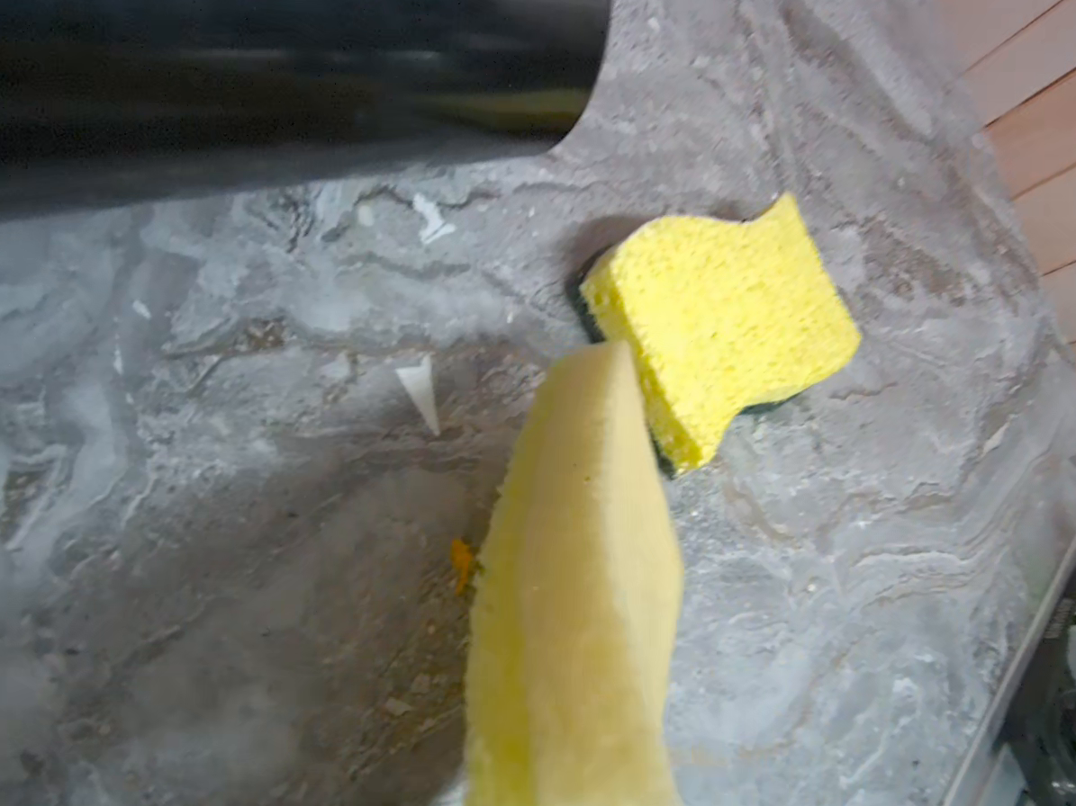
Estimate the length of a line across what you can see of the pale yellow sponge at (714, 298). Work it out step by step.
Actual span ≈ 6.4 cm
Endpoints: (672, 216), (768, 402)
Apparent span = √((768 − 672)² + (402 − 216)²) = 209 px
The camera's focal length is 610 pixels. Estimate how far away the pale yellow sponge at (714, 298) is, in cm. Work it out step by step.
Depth = focal length × actual span ÷ apparent span = 610 × 6.4 ÷ 209 = 18.7 cm
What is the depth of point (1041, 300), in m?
0.46
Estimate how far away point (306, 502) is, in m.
0.14
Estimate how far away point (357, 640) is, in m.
0.14
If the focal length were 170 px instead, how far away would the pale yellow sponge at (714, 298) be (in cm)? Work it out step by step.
Depth = focal length × actual span ÷ apparent span = 170 × 6.4 ÷ 209 = 5.2 cm
